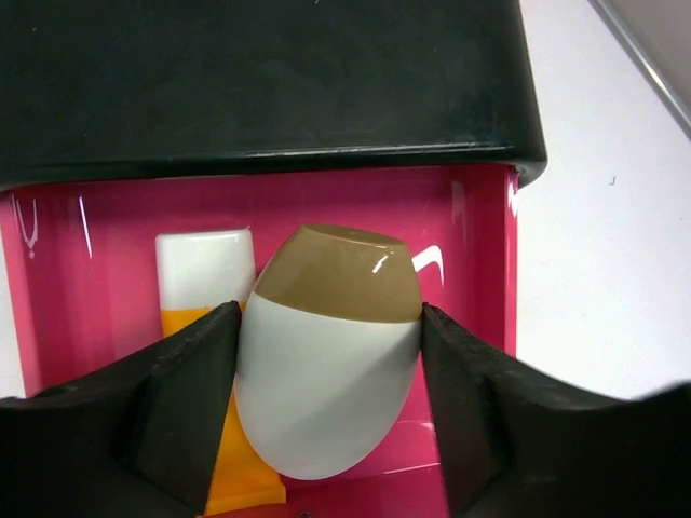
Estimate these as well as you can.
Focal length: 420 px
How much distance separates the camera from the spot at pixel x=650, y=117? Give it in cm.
37.0 centimetres
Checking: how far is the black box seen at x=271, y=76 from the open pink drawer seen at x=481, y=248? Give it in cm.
10.5 centimetres
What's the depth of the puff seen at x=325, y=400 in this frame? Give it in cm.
12.8 centimetres
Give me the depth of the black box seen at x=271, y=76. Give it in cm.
12.0 centimetres
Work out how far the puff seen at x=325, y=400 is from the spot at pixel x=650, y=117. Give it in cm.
40.2 centimetres
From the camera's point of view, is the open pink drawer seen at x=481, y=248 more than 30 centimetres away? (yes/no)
No
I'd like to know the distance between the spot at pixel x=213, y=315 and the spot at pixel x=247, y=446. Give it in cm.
6.6 centimetres
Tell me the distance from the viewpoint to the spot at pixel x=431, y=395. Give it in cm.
12.6 centimetres
